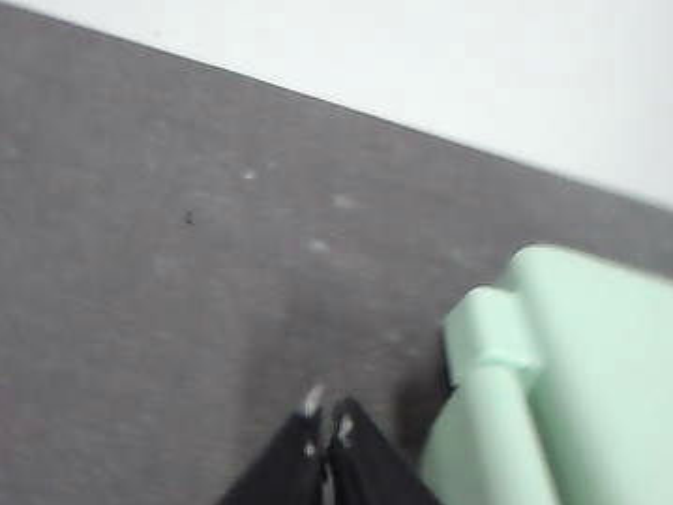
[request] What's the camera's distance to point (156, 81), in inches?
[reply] ~24.5 inches.
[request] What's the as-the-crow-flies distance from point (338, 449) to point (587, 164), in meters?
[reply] ~0.702 meters.
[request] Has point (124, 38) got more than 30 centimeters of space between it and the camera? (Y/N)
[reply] Y.
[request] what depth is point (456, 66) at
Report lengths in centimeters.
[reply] ~71.4 centimeters.
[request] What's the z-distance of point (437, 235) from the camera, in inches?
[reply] ~21.8 inches.
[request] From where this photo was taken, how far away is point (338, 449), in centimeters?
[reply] ~10.4 centimeters.
